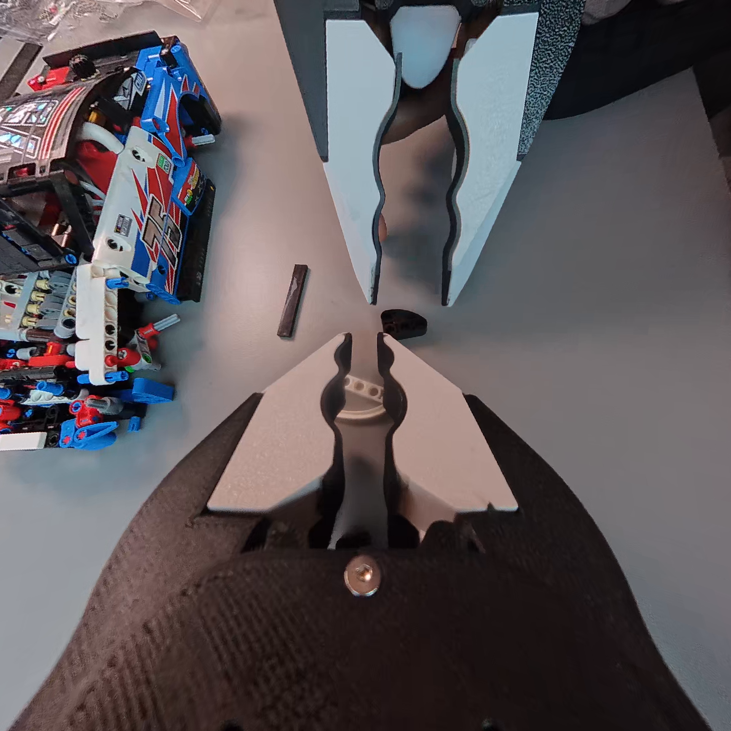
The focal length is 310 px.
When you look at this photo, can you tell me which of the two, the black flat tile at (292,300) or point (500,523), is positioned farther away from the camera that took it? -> black flat tile at (292,300)
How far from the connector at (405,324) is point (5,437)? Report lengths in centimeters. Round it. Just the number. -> 21
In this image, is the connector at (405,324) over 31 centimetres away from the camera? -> no
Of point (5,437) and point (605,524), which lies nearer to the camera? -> point (605,524)
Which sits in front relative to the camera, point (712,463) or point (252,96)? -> point (712,463)
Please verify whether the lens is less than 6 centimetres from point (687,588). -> no
